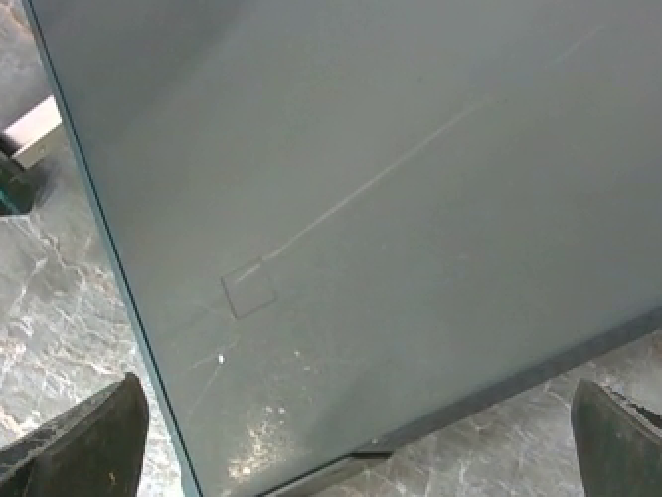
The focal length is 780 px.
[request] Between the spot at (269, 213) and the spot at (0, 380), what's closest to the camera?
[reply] spot at (269, 213)
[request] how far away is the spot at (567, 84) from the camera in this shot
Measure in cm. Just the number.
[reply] 20.1
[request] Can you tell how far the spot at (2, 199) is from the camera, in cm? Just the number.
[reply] 27.8
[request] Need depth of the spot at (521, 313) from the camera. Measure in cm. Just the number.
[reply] 19.0
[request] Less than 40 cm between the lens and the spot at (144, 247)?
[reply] yes
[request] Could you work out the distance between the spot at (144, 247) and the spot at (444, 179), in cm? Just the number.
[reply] 8.7
